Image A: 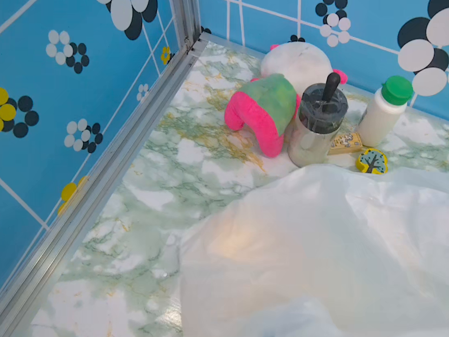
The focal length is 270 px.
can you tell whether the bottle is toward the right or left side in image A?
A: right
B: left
A
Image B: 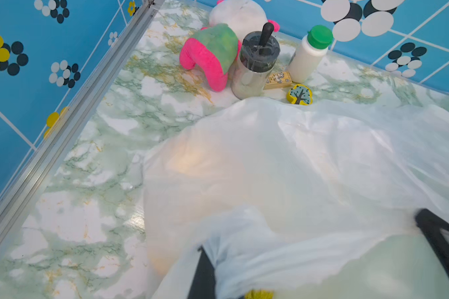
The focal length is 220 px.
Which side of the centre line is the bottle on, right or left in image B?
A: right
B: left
A
